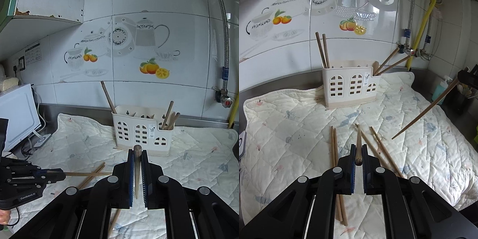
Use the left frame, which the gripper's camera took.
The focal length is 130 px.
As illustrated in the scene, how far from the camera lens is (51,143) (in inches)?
20.39

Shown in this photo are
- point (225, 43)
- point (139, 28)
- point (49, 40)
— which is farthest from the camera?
point (49, 40)

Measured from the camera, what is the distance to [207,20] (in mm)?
262

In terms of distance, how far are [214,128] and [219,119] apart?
4.3cm

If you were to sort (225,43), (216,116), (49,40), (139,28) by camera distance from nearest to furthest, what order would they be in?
(225,43) < (139,28) < (216,116) < (49,40)

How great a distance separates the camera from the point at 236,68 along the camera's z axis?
0.29 m

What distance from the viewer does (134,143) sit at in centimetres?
43.5

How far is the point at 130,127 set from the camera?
406mm

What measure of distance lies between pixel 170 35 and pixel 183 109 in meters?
0.26

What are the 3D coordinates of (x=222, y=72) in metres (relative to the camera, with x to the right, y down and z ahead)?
(0.328, -0.158, 0.318)

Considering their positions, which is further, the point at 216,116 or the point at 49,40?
the point at 49,40

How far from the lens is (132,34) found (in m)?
0.38

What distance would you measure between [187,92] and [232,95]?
171mm

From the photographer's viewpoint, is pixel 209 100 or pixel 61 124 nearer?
pixel 209 100

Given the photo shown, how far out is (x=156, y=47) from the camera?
1.219ft

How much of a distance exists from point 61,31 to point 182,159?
2.303 feet

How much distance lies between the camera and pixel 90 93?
0.54 meters

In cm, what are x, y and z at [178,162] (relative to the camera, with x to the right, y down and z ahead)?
(18.6, 13.8, 38.3)

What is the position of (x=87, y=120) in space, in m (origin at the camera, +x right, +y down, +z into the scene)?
(-0.133, 0.006, 0.554)

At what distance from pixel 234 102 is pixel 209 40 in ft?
0.76

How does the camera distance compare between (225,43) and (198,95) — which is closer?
(225,43)

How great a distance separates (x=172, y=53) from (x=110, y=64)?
0.709ft

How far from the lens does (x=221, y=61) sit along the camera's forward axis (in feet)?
1.00
